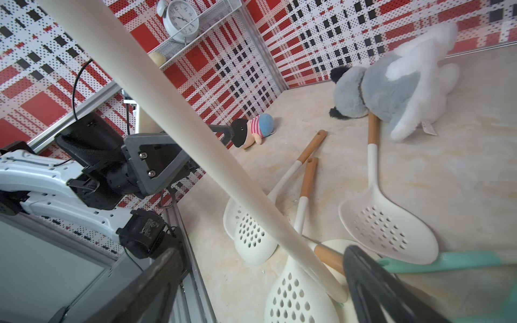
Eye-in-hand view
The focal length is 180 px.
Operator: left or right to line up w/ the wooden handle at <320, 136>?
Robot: right
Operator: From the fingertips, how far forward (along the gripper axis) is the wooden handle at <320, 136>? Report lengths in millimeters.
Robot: 383mm
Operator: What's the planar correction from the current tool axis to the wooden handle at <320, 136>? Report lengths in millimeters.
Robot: 152mm to the right, 72mm down
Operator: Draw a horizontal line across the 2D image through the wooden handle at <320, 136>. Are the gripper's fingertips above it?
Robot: no
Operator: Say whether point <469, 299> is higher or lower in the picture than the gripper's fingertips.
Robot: lower
